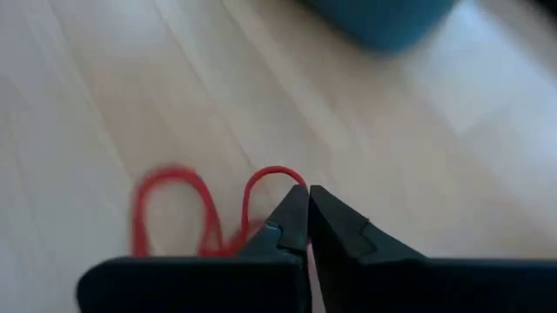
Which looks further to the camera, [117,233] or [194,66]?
[194,66]

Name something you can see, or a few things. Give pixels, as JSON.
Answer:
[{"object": "red band", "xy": [209, 209]}]

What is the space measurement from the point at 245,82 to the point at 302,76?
1.16 inches

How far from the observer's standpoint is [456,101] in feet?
0.483

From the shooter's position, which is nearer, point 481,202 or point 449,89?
point 481,202

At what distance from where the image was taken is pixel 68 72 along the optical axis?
142mm

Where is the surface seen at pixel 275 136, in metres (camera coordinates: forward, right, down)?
(0.135, -0.001, -0.010)

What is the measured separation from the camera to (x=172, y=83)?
5.62 inches

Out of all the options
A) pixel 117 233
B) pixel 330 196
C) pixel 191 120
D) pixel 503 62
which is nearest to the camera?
pixel 330 196

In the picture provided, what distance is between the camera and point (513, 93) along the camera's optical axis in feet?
0.495

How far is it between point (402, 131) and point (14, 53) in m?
0.201

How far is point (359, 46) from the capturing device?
157 mm

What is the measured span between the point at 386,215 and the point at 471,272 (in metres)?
0.093

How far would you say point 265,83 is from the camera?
146 millimetres

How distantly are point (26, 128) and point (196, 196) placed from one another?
0.287ft

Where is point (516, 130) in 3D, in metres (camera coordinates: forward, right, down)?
(0.143, 0.121, -0.013)

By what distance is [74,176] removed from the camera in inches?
4.85

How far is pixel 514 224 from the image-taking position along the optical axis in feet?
0.409
